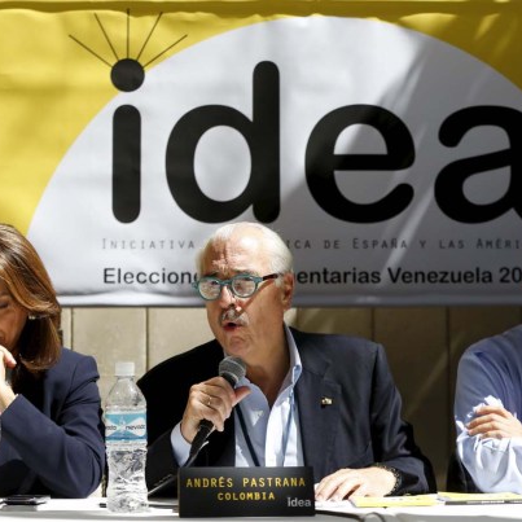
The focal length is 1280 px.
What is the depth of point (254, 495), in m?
2.38
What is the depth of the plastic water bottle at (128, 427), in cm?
267.8
